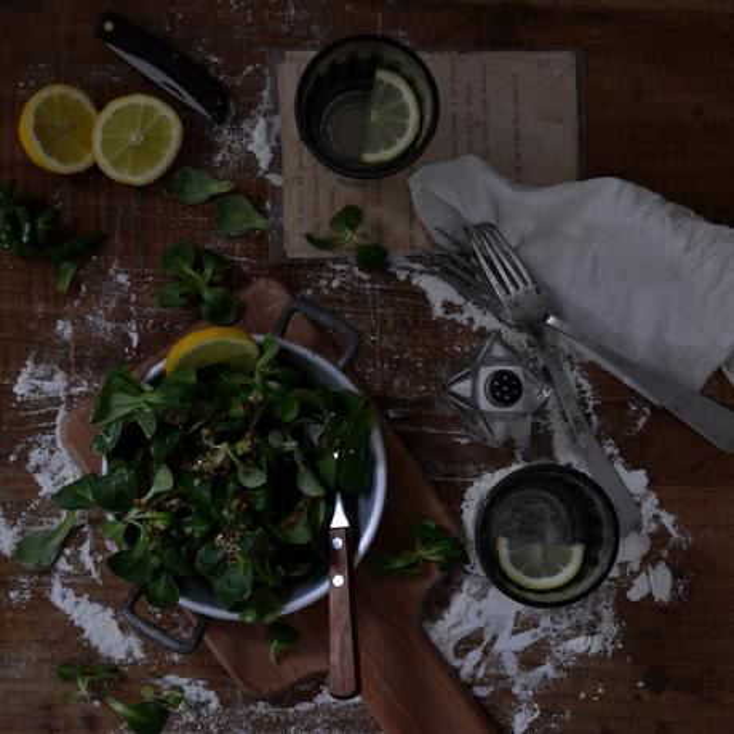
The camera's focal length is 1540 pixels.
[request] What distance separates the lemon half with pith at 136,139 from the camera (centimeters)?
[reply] 94.5
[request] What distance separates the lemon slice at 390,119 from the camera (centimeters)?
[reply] 93.4
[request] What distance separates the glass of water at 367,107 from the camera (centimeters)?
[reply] 95.5
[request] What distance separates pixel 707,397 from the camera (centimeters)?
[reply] 96.1
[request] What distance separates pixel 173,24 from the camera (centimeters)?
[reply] 96.0
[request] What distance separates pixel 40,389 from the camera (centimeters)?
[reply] 95.8
